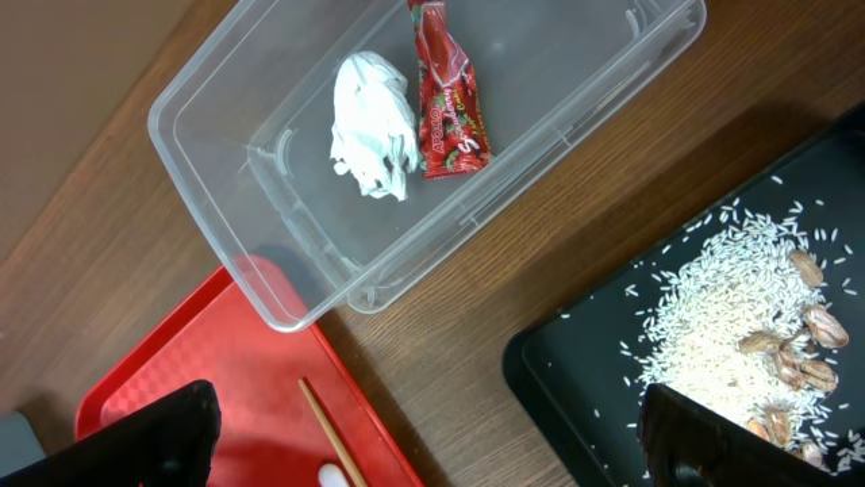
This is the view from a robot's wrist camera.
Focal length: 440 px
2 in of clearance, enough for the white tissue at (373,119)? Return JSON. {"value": false}
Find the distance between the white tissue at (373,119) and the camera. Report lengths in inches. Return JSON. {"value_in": 12.5}
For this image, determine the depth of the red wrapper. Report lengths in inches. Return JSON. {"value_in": 12.2}
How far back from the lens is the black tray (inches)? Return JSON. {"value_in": 12.0}
